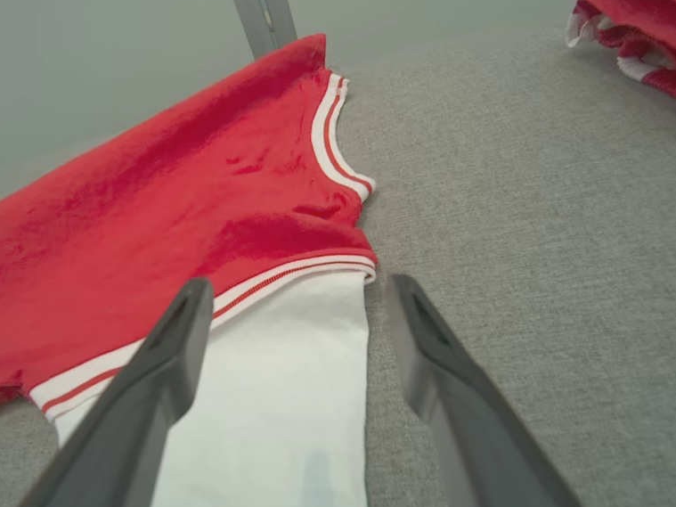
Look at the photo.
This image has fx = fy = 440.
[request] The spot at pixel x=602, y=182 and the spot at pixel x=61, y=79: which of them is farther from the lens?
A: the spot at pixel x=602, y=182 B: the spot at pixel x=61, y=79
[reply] B
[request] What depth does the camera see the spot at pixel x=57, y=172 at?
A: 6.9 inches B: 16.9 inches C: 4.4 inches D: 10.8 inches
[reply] D
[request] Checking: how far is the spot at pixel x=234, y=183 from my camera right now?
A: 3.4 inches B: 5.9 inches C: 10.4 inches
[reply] C
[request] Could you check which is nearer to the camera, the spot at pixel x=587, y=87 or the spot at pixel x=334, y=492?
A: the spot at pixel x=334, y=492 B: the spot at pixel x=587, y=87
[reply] A
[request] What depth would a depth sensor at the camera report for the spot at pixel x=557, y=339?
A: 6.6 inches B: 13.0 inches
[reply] A
